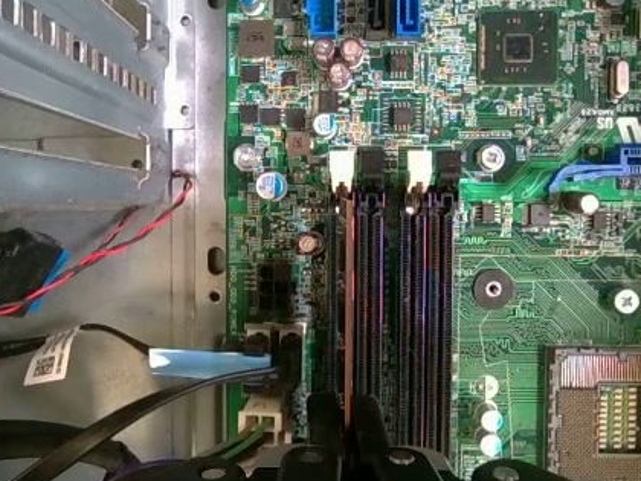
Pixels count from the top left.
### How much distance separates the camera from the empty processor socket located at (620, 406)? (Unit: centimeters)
I'd estimate 18.4 cm.

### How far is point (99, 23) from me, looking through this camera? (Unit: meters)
About 0.131 m from the camera.

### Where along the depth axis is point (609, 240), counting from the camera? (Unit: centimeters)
I'd say 18.2 cm.

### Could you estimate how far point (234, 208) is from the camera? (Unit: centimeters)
The camera is 18.3 cm from point (234, 208).

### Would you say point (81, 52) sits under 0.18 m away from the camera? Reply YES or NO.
YES

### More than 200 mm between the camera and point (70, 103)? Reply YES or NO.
NO

